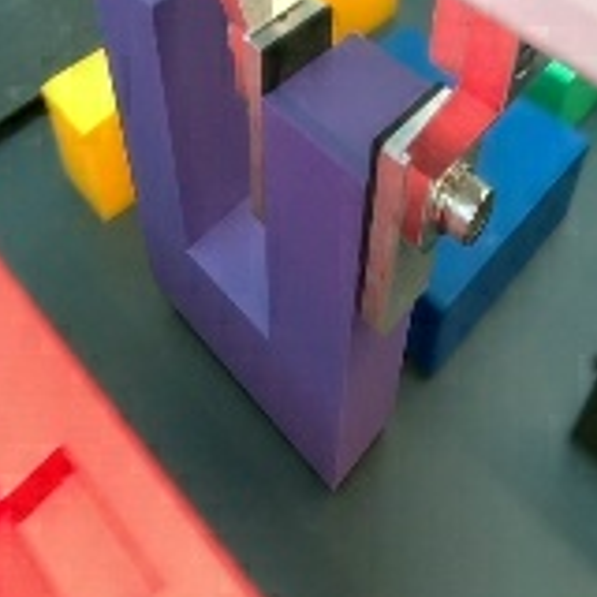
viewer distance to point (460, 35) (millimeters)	109
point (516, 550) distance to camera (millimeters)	184
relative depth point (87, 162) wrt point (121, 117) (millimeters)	52
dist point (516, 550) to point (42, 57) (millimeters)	283
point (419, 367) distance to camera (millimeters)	221
